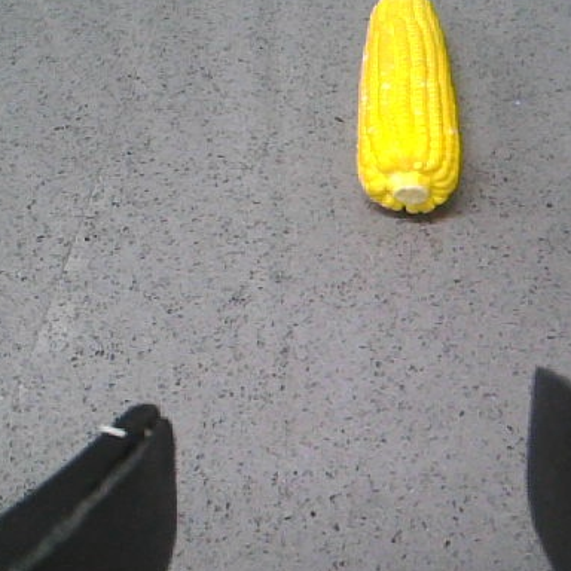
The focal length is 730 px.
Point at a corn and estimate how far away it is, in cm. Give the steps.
Location: (408, 119)
Edge pixels: (359, 95), (454, 95)
Span in the image = 454 − 359 = 95 px
Physical span ≈ 4.9 cm
Depth = focal length × physical span ÷ span in the image = 730 × 4.9 ÷ 95 = 37.7 cm
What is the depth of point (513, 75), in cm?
44.7
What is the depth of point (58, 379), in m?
0.31
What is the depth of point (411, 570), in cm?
26.8
